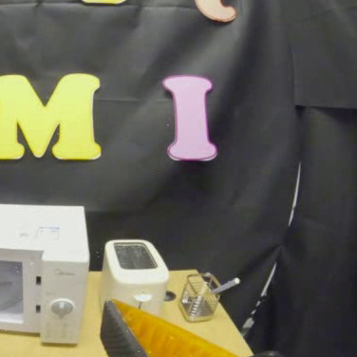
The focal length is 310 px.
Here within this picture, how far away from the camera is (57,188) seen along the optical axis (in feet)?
2.956

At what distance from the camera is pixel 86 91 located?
906 millimetres

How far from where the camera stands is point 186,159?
39.61 inches

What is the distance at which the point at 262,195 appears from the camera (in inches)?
43.58

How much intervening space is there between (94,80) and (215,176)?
1.745 feet

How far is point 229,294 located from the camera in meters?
1.166

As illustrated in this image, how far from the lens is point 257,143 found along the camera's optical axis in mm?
1073

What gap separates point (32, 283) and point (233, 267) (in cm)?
83.8

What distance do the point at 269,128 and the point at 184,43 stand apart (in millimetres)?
435

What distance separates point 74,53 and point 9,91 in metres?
0.259

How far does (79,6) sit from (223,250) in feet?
3.500

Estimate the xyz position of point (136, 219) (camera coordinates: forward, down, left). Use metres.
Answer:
(0.986, 0.151, 0.136)

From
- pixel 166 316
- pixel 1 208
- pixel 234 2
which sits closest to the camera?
pixel 1 208

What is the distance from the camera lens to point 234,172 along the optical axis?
1063mm

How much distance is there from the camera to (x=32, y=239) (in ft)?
1.624

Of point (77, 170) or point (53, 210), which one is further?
point (77, 170)

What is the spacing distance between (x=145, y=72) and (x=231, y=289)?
95.1 centimetres

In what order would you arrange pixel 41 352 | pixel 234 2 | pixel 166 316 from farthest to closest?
1. pixel 234 2
2. pixel 166 316
3. pixel 41 352

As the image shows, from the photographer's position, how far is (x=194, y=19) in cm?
96.5

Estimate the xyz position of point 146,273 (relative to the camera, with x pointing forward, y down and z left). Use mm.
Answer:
(628, 224, 56)

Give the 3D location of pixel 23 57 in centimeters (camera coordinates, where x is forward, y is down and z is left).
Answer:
(81.5, -45.3, 44.9)

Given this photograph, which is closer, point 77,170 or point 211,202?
point 77,170
